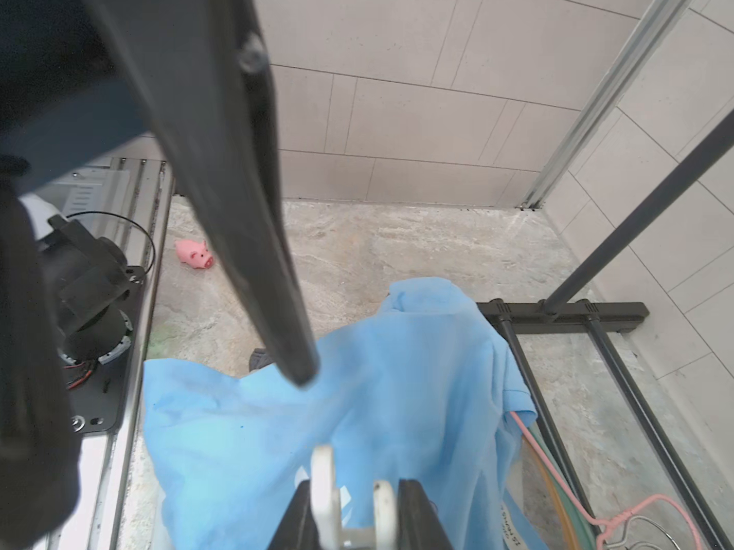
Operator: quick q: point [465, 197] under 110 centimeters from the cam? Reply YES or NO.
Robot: YES.
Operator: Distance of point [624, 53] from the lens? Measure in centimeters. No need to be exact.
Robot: 59 centimeters.
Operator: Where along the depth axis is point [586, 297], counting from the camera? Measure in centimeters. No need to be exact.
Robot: 61 centimeters.
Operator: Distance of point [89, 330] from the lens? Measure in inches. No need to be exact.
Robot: 13 inches.
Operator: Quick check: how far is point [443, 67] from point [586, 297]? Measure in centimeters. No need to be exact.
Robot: 43 centimeters.
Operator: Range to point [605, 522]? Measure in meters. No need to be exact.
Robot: 0.38 meters.
